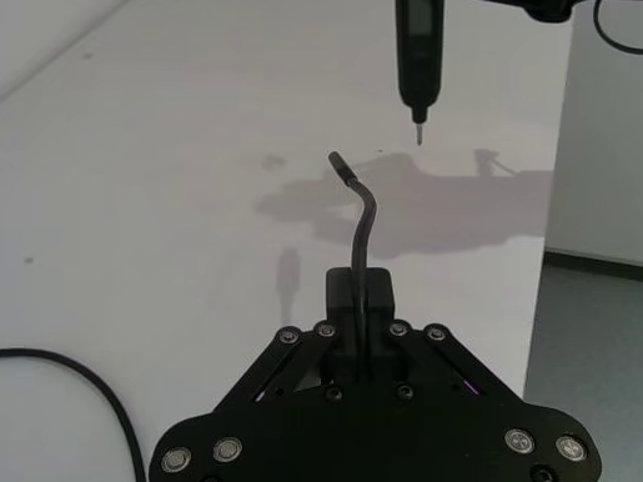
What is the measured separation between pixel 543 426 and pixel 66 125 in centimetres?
48.3

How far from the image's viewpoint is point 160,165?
0.418 m

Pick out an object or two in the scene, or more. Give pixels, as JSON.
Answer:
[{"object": "data cable", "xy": [358, 246]}]

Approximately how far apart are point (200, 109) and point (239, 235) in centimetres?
17.1

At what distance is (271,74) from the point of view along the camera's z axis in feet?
1.654

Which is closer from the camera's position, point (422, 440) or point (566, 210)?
point (422, 440)

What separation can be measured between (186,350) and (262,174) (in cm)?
16.1

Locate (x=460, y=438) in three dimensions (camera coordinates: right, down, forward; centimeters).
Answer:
(2.9, 4.2, 10.1)

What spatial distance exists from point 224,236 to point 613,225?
1102 mm

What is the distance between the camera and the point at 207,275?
33.9cm

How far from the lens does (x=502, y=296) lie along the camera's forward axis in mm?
311

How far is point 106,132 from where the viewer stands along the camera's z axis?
1.488 ft

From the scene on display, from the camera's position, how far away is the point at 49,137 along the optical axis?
0.452 metres

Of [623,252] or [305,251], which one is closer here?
[305,251]

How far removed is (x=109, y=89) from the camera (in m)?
0.502

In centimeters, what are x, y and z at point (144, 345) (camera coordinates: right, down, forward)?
(-11.0, 6.5, 30.8)

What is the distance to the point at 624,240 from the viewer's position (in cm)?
116.3

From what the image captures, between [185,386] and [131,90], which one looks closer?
[185,386]
